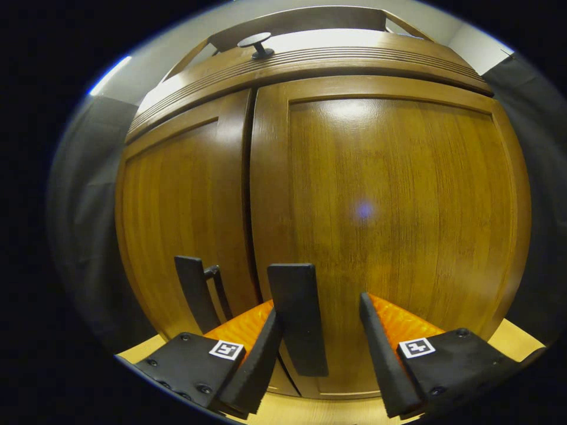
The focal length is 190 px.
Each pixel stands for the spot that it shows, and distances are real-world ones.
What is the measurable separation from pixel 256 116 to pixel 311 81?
0.066 metres

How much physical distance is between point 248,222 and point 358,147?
0.113 metres

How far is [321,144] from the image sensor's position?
13.7 centimetres

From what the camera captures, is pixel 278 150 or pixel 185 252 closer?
pixel 278 150

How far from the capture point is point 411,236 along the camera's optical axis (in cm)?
11.5

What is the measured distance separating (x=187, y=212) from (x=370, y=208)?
0.174 m

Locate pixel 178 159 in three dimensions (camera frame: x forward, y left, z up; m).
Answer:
(0.187, 0.126, 0.069)

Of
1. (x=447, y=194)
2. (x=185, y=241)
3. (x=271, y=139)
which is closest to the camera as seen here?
(x=447, y=194)

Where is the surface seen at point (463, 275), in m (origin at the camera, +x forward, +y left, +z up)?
(0.096, -0.150, -0.062)

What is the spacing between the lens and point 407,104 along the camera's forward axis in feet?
0.365

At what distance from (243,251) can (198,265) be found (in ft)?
0.138

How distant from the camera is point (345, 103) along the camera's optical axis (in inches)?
5.09

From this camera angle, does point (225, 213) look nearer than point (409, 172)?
No

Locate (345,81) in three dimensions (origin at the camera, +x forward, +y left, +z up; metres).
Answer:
(0.128, -0.048, 0.140)

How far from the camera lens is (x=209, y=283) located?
0.174 meters

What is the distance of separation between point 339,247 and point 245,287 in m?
0.094

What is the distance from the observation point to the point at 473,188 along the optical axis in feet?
0.309

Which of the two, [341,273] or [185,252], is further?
[185,252]

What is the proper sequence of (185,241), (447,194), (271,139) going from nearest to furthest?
(447,194), (271,139), (185,241)

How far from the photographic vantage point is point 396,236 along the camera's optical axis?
0.119m

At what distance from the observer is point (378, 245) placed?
0.124 metres

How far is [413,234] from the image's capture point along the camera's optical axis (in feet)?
0.377

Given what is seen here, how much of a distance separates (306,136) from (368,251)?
113mm
